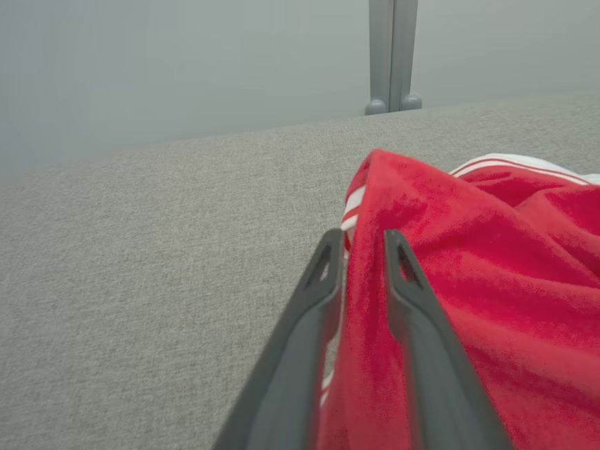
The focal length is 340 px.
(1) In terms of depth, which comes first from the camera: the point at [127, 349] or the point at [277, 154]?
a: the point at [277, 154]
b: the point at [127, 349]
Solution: b
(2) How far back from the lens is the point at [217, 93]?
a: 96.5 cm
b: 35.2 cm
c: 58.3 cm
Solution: c
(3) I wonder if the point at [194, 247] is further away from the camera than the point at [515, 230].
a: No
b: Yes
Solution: b
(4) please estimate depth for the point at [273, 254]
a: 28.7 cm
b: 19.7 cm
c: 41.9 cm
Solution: b
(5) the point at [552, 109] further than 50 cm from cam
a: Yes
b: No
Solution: b
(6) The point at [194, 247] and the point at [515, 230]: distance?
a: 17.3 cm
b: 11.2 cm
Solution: a
